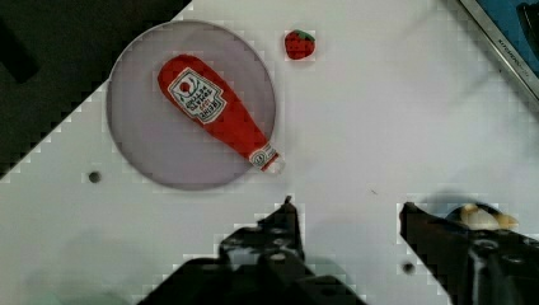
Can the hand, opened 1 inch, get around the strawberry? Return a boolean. False
